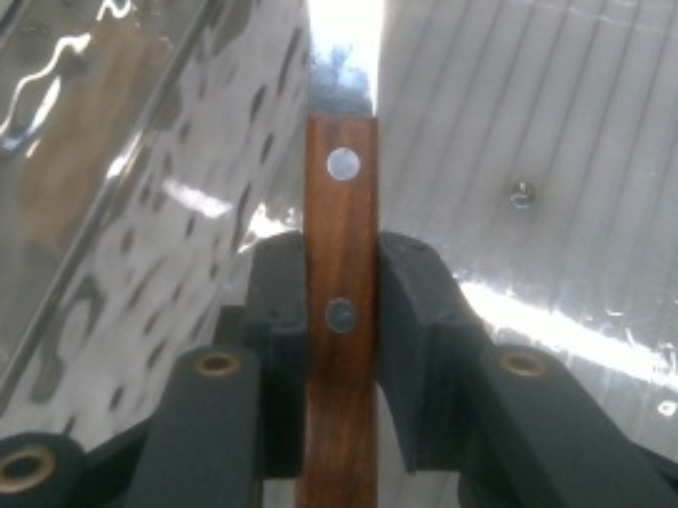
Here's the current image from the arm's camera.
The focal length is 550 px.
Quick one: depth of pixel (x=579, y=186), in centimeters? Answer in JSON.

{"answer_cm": 16.9}

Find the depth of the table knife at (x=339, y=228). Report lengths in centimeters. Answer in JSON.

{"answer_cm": 8.5}

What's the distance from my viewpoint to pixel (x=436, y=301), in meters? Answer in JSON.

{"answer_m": 0.075}

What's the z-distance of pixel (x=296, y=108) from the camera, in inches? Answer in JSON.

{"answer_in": 7.0}

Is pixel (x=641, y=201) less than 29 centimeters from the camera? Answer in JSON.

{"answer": true}

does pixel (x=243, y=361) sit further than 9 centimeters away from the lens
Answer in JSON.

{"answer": false}

